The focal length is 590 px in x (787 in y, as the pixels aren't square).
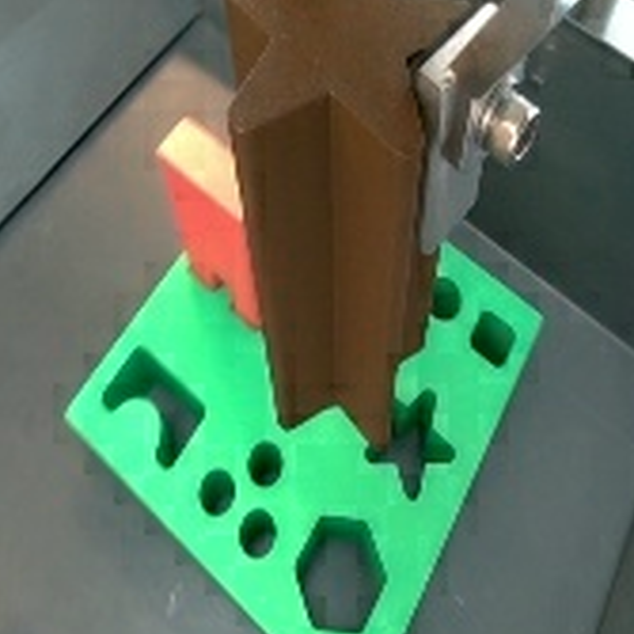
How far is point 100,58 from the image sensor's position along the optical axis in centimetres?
52.8

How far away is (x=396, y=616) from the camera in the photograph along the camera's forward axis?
0.345 m

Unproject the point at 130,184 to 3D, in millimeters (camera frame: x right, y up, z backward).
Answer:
(-159, 86, -511)

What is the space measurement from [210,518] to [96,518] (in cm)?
10.1

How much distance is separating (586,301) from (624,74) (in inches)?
5.74

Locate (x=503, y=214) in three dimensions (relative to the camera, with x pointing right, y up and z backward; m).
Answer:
(0.152, 0.063, -0.474)

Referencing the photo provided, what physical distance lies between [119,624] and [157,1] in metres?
0.406

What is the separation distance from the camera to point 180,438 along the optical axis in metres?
0.426

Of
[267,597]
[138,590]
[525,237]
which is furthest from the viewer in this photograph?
[525,237]

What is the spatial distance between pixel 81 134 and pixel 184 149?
0.774 ft

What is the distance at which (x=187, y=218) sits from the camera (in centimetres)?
36.4

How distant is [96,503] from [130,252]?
151mm

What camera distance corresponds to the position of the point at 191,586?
401 mm

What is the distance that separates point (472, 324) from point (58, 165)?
0.365 m

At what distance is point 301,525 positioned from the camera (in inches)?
14.31

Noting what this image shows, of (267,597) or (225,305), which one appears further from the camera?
(225,305)

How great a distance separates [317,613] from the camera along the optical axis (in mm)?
392

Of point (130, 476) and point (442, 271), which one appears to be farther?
point (442, 271)

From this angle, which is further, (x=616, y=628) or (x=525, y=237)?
(x=525, y=237)

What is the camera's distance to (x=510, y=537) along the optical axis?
1.339ft

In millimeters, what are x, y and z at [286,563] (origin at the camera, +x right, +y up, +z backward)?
(-17, -108, -356)

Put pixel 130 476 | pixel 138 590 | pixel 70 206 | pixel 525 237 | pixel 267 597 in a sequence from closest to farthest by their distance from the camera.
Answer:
pixel 267 597, pixel 130 476, pixel 138 590, pixel 525 237, pixel 70 206

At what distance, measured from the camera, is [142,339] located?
0.406 meters
